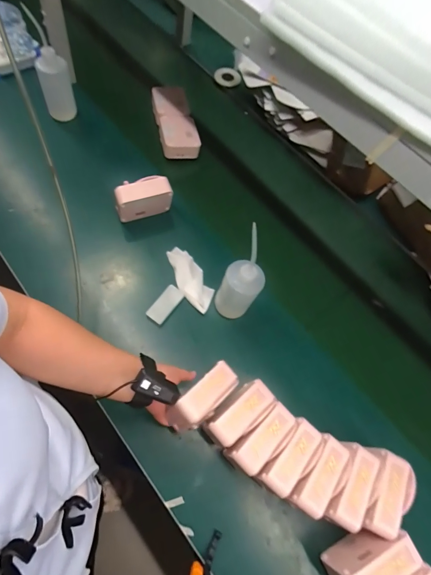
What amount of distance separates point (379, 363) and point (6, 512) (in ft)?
2.13

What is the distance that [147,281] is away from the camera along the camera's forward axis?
0.71 metres

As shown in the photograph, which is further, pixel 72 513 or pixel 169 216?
pixel 169 216

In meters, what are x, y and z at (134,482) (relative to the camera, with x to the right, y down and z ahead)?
(-0.286, 0.677, 1.116)

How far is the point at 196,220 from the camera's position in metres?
0.80

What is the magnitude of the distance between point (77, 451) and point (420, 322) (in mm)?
822

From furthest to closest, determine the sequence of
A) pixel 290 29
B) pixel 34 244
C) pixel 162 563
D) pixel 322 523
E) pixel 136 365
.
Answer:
1. pixel 162 563
2. pixel 34 244
3. pixel 322 523
4. pixel 136 365
5. pixel 290 29

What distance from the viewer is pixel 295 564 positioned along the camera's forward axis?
1.869ft

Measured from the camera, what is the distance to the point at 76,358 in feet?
1.40

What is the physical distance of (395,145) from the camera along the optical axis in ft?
1.29

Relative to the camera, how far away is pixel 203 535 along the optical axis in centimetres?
55.8

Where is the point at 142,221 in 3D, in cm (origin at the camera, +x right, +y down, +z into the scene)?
(-18.3, -16.4, 78.4)

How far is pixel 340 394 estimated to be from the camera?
676mm

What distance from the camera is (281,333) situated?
0.70m

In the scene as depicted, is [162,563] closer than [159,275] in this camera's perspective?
No

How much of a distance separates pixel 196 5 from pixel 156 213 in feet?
1.35

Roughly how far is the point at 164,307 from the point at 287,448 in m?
0.35

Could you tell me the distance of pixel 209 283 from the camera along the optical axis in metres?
0.74

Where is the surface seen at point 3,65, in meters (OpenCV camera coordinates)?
(-0.588, -0.613, 0.848)

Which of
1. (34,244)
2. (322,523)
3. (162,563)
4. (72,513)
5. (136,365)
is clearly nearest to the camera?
(72,513)

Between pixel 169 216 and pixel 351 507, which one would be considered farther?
pixel 169 216

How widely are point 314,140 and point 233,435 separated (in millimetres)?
835

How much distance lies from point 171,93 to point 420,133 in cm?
74.3
